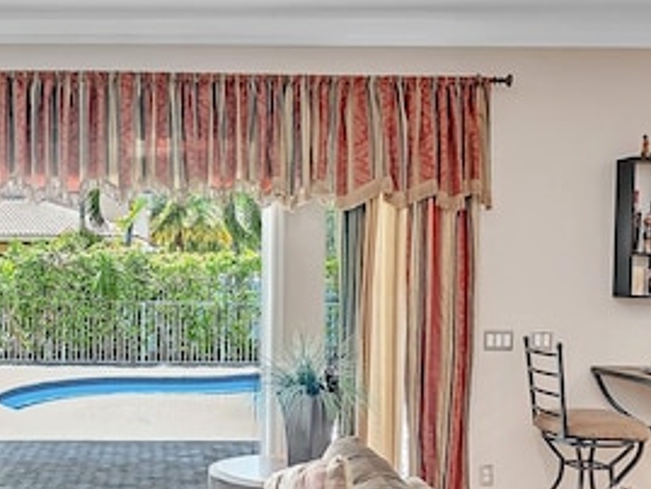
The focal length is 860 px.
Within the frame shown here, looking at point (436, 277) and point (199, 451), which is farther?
point (199, 451)

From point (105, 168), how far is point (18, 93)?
0.60m

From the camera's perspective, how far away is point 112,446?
7305 mm

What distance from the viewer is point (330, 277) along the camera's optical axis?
15.8 feet

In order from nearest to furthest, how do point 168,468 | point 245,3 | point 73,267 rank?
point 245,3 → point 168,468 → point 73,267

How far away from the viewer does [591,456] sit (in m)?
4.61

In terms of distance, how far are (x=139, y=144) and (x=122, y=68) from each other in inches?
17.0

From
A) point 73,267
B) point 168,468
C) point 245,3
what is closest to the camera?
point 245,3

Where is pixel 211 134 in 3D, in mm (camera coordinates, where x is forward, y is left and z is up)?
(4519, 609, 576)

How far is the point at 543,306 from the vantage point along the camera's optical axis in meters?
4.92

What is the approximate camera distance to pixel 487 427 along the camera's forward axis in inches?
191

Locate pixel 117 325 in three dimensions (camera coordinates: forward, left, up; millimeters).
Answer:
(8571, 2140, -831)

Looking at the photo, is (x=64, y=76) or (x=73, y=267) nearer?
(x=64, y=76)

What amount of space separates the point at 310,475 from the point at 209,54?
8.63 feet

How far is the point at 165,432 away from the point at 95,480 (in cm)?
217

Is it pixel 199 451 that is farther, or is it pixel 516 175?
pixel 199 451

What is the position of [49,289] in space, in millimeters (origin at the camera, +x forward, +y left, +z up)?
(8402, 2810, -450)

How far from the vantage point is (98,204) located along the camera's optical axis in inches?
190

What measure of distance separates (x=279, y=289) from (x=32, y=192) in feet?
4.71

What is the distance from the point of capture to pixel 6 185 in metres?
4.33

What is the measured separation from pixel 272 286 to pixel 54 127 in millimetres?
1459

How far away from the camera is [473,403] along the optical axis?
483 cm

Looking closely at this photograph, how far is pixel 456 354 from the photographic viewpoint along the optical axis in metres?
4.75
